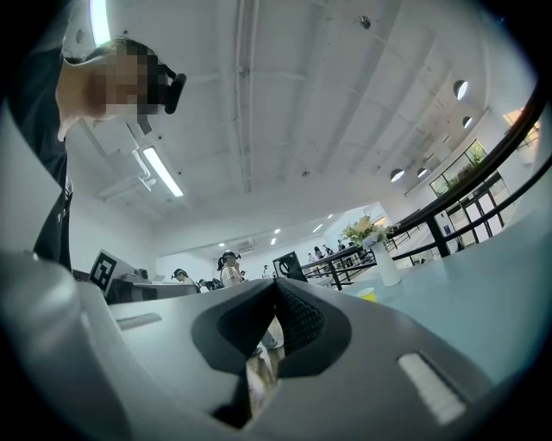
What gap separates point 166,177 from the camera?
1756 millimetres

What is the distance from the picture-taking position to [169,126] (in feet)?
4.96

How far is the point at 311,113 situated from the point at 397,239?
5.01 metres

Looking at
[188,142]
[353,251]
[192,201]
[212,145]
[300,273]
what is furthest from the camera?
[192,201]

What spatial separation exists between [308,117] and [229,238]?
3.43m

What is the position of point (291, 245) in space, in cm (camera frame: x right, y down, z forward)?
(67.3, 129.7, 567.2)

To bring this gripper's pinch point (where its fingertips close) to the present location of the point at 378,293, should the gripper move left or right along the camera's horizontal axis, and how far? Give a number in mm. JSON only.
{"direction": "right", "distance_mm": 517}

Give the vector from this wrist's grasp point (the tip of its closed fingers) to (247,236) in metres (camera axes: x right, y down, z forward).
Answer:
(-0.770, 0.467, 3.247)

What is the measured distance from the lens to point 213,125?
1856 mm

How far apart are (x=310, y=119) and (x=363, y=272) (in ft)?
13.93

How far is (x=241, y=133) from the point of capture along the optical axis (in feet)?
6.92

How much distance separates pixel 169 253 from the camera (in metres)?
2.78

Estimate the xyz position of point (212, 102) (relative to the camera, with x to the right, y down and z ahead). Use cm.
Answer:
(-99.1, -177.6, 150.9)

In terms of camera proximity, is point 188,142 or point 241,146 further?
point 241,146

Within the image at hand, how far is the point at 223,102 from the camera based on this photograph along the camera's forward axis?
5.036 ft

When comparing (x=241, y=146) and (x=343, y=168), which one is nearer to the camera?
(x=241, y=146)

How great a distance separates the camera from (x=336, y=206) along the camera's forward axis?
4139 millimetres

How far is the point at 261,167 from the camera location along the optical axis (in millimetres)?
3316

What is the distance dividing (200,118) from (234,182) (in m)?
1.76

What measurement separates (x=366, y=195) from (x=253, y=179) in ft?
14.05

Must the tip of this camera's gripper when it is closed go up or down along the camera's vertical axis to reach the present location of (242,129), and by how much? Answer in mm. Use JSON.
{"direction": "up", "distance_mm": 1649}

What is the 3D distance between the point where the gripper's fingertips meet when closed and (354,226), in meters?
0.69

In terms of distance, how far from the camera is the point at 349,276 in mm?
3133

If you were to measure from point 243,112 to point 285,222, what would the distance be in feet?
9.13

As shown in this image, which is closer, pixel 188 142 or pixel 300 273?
pixel 300 273

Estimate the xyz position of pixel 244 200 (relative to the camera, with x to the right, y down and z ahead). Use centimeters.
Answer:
(-92.3, -47.1, 366.3)

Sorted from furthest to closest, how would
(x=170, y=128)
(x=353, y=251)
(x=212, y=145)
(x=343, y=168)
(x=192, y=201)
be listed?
(x=343, y=168) → (x=192, y=201) → (x=212, y=145) → (x=170, y=128) → (x=353, y=251)
